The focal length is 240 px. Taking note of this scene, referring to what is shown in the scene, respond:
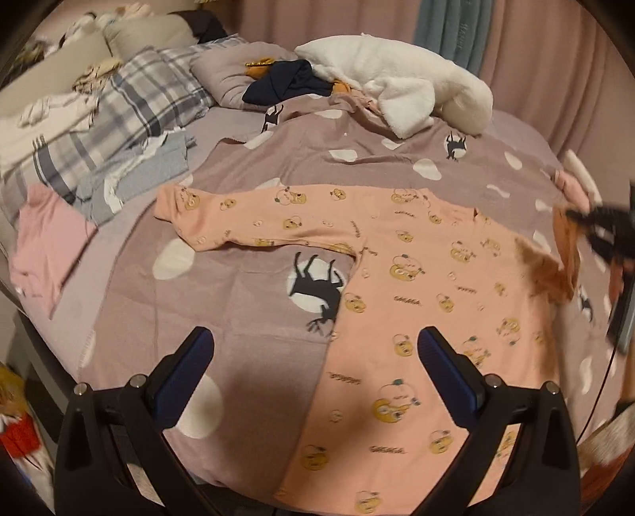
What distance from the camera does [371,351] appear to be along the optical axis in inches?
8.61

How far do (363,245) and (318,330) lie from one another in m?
0.124

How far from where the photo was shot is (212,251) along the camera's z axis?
0.288 metres

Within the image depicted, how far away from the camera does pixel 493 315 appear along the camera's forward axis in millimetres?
253

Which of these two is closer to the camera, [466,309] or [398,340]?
[398,340]

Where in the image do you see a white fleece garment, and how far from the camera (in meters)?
[397,79], 0.455 meters

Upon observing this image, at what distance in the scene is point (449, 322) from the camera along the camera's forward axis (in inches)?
9.57

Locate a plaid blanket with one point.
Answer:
(118, 118)

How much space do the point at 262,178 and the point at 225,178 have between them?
67 millimetres

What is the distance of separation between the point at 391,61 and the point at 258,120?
390 millimetres

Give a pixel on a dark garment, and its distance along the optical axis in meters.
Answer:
(289, 79), 0.535 meters

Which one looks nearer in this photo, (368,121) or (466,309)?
(466,309)

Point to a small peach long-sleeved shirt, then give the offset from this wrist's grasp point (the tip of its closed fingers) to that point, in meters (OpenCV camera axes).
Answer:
(408, 301), offset (0.102, 0.012, 0.126)

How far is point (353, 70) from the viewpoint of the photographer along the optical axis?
499 mm

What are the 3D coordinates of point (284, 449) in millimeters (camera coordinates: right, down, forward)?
(-29, 164, 163)

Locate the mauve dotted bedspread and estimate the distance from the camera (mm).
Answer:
(237, 301), 249 mm

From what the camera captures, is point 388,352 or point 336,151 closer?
point 388,352

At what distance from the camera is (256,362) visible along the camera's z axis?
8.29 inches

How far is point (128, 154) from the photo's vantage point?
0.380 m

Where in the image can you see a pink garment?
(43, 246)

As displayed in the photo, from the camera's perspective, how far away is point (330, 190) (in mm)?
375

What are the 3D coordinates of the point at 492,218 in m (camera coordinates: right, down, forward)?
(0.344, -0.082, 0.386)

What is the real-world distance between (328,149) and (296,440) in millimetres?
471
